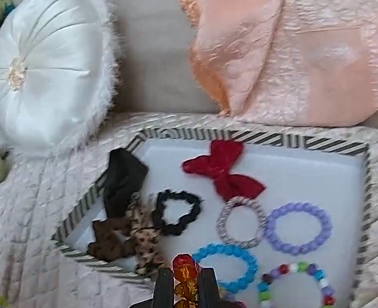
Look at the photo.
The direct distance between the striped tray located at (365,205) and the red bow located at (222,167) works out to 17.7 cm.
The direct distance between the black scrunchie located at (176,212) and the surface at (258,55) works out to 25.2 cm.
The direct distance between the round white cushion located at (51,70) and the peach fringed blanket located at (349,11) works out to 48.9 cm.
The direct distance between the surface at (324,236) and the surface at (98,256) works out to 23.8 cm.
